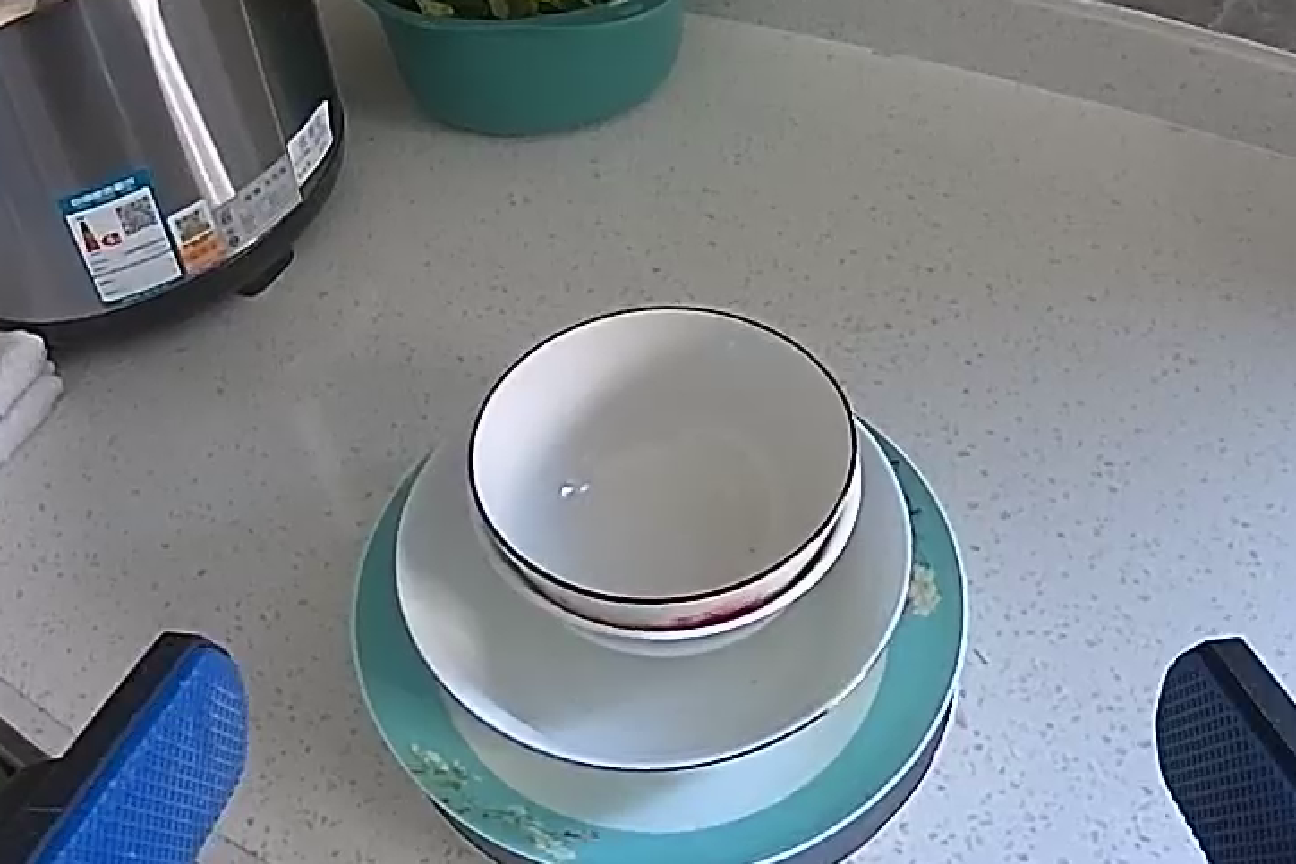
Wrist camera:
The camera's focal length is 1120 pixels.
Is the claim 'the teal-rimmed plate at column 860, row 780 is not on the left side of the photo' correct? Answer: yes
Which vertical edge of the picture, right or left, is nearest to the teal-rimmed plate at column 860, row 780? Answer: right
